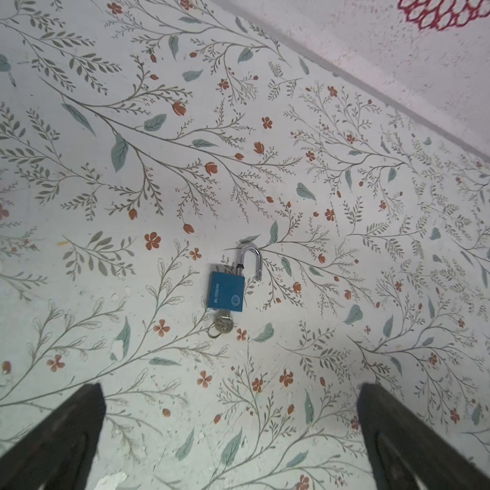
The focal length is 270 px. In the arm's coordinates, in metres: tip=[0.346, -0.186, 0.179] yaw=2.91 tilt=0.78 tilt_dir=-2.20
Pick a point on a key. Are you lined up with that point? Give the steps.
Key: at (223, 326)
Spot straight below the gripper: (158, 347)
Offset right in the picture ≈ 0.063 m
Offset up in the picture ≈ 0.017 m
Picture right, in the arm's axes = (cos(yaw), sin(yaw)) = (cos(2.91), sin(2.91)) = (-0.973, 0.230)
Picture up, in the arm's axes = (-sin(yaw), cos(yaw)) = (-0.230, -0.973)
Move = offset right × picture right + offset up × picture up = 0.063 × (-0.973, 0.230) + 0.017 × (-0.230, -0.973) = (-0.065, -0.002) m
New position = tip + move = (0.346, -0.186) + (-0.065, -0.002) = (0.281, -0.188) m
Length of the move = √((-0.065)² + (-0.002)²) = 0.065 m
Lined up (within 0.02 m)? 0.065 ≥ 0.02, so no
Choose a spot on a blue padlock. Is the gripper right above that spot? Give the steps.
Blue padlock: at (226, 290)
Spot straight below the gripper: (158, 347)
Offset right in the picture ≈ 0.062 m
Offset up in the picture ≈ 0.050 m
Picture right, in the arm's axes = (cos(yaw), sin(yaw)) = (cos(2.91), sin(2.91)) = (-0.973, 0.230)
Picture up, in the arm's axes = (-sin(yaw), cos(yaw)) = (-0.230, -0.973)
Move = offset right × picture right + offset up × picture up = 0.062 × (-0.973, 0.230) + 0.050 × (-0.230, -0.973) = (-0.072, -0.034) m
New position = tip + move = (0.346, -0.186) + (-0.072, -0.034) = (0.274, -0.220) m
Length of the move = √((-0.072)² + (-0.034)²) = 0.080 m
Lined up (within 0.02 m)? 0.080 ≥ 0.02, so no
